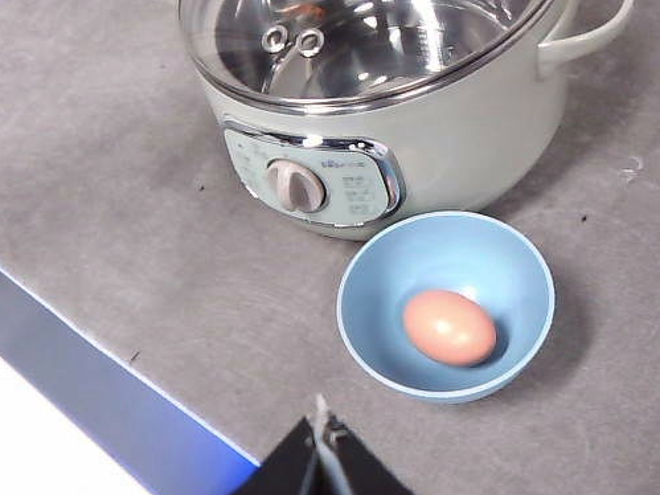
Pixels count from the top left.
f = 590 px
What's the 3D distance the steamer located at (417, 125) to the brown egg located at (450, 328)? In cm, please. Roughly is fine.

12 cm

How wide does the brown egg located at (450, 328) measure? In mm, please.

41 mm

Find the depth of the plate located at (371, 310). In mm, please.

375 mm

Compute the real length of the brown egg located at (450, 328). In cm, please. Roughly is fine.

6 cm

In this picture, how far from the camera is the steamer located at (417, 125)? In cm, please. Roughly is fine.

32 cm

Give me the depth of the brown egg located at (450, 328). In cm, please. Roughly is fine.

35 cm

